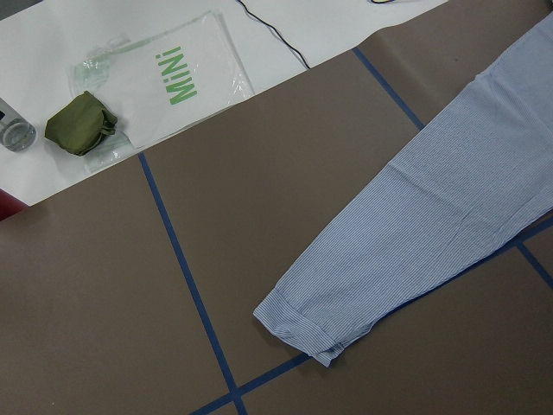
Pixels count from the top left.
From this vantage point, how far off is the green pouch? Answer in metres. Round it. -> 0.78m
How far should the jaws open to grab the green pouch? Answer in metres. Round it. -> 0.11m
